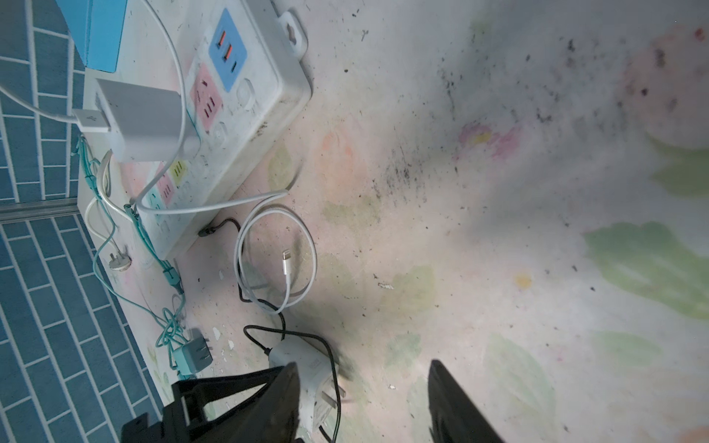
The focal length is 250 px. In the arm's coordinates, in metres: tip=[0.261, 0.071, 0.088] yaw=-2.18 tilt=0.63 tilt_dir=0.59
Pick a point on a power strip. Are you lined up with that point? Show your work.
Power strip: at (247, 85)
Going straight down, the gripper lands at: (429, 288)
Offset right in the image ≈ -0.118 m
Offset up in the image ≈ 0.117 m
Image right, in the arm's axes = (cos(yaw), sin(yaw)) = (cos(-2.18), sin(-2.18)) = (-0.572, -0.820)
Image up, in the arm's axes = (-sin(yaw), cos(yaw)) = (0.820, -0.572)
Move = offset right * image right + offset up * image up = -0.118 * (-0.572, -0.820) + 0.117 * (0.820, -0.572) = (0.163, 0.030) m
New position = tip + move = (0.261, 0.071) + (0.163, 0.030) = (0.424, 0.101) m
Distance to move = sqrt(0.163^2 + 0.030^2) = 0.166 m
Lined up (within 0.02 m)? 0.166 >= 0.02, so no
